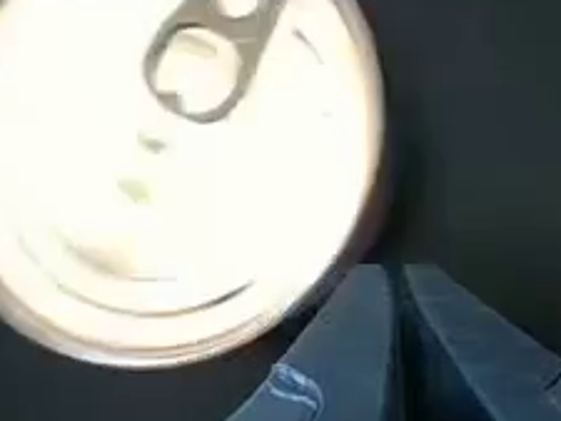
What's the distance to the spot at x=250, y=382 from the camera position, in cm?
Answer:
Close to 18.1 cm.
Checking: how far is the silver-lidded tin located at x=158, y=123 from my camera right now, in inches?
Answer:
That's 5.5 in.
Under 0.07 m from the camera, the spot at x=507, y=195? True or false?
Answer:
false
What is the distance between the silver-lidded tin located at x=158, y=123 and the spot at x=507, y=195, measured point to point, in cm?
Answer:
Roughly 7.6 cm in a straight line.
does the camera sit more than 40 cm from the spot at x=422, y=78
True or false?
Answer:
false
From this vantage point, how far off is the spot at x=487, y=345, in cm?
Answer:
Maybe 7.9 cm.
